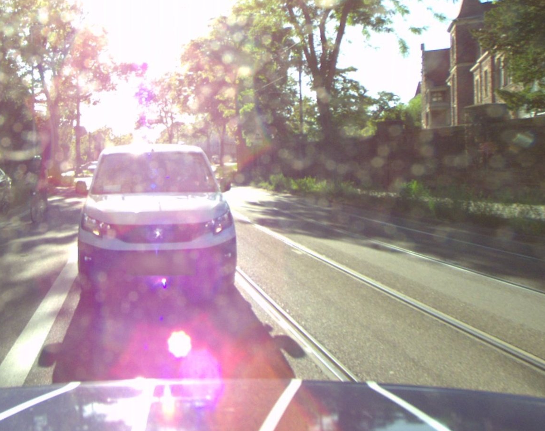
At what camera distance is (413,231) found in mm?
10937

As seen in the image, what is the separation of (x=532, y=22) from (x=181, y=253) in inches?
615

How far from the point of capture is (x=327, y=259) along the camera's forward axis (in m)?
7.70

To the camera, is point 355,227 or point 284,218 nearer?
point 355,227

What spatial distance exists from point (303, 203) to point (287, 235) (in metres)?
6.71

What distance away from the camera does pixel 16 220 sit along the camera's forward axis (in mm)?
11179

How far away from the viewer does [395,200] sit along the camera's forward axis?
12748 millimetres

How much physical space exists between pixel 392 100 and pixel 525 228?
75726mm

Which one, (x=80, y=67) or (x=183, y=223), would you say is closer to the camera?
(x=183, y=223)

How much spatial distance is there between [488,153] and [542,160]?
5.34 ft

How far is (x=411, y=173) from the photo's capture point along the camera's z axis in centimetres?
1793

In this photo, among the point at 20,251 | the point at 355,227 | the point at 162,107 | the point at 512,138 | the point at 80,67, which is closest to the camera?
the point at 20,251

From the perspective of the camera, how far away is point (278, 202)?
16847mm

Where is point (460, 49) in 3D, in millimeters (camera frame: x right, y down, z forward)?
(22812, -21510, 62113)

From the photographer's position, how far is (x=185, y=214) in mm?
4614

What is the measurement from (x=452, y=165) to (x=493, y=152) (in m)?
1.59

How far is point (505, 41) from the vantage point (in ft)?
58.6

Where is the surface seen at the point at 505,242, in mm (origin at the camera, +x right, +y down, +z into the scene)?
(3952, 410, 9405)

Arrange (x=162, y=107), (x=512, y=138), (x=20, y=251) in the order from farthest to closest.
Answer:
1. (x=162, y=107)
2. (x=512, y=138)
3. (x=20, y=251)

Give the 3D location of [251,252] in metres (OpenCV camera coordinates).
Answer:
(-0.46, 0.65, 7.91)

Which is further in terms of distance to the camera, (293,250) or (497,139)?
(497,139)

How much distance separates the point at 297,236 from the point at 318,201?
7.03 meters

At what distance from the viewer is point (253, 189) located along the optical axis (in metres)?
23.6
